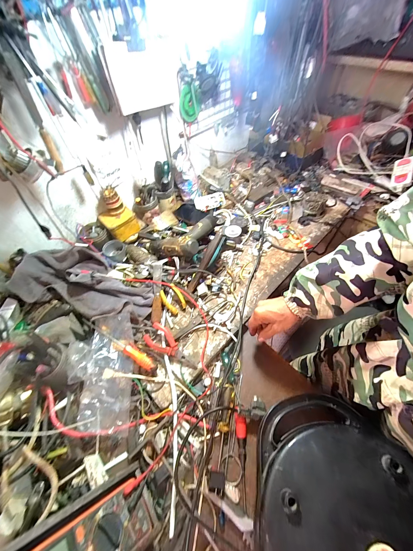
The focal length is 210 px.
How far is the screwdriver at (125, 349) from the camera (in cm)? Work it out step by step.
Edge pixels: (86, 319), (155, 370)
True span parallel to the image plane ≈ 21.3 cm
Span in pixels = √((155 − 86)² + (370 − 319)²) = 86 px
Distance = focal length × true span / span in pixels = 210 × 21.3 / 86 = 52.0 cm
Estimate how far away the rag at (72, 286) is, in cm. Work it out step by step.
Edge pixels: (16, 267), (153, 301)
True span parallel to the image plane ≈ 37.0 cm
Span in pixels = √((153 − 16)² + (301 − 267)²) = 141 px
Distance = focal length × true span / span in pixels = 210 × 37.0 / 141 = 55.1 cm
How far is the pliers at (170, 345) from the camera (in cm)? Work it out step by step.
Edge pixels: (147, 334), (193, 369)
True span parallel to the image plane ≈ 14.1 cm
Span in pixels = √((193 − 147)² + (369 − 334)²) = 58 px
Distance = focal length × true span / span in pixels = 210 × 14.1 / 58 = 51.1 cm
